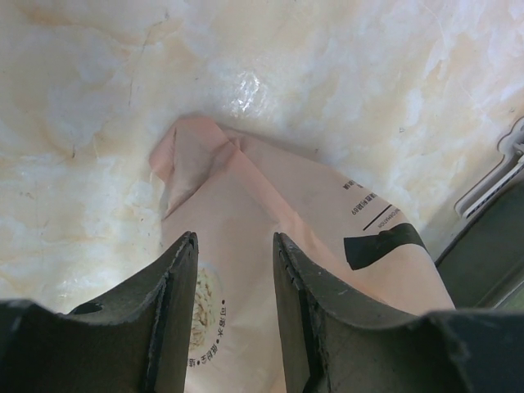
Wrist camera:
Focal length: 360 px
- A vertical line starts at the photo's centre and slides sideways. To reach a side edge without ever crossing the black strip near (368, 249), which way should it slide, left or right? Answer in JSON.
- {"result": "left"}
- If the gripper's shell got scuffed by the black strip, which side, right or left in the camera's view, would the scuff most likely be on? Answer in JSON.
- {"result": "right"}
